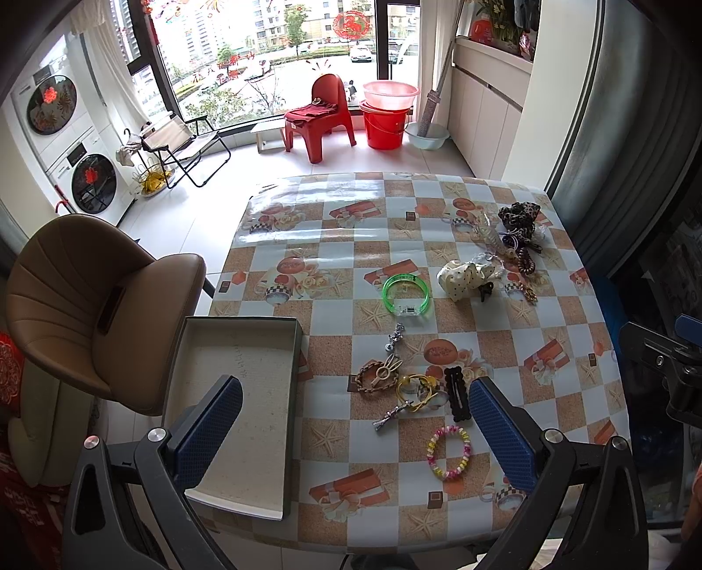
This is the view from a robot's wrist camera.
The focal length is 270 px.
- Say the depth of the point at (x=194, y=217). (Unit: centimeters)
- 150.8 centimetres.
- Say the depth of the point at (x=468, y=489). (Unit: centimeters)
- 28.2 centimetres.
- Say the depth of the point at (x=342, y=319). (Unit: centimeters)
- 43.4 centimetres.
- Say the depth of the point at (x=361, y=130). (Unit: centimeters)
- 191.1 centimetres.
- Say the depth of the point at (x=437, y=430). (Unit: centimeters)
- 33.4 centimetres.
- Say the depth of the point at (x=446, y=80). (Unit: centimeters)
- 134.9 centimetres.
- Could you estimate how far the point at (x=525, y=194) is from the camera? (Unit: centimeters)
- 57.4 centimetres.
